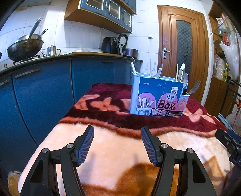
If I'm looking through this camera, how far away is the blanket-covered table located at column 114, row 150 in cm? Digits only.
14.6

If I'm looking through this camera, how far away is the spoon located at column 185, row 78 in cm? Digits only.
24.9

If I'm looking through this camera, how far away is the pale blue utensil holder located at column 158, row 96 in cm? Digits only.
22.3

If I'm looking through this camera, how far away is the wooden door located at column 183, row 49 in cm? Digits only.
97.1

If I'm looking through this camera, how far away is the fork located at column 195, row 88 in cm? Digits only.
21.9

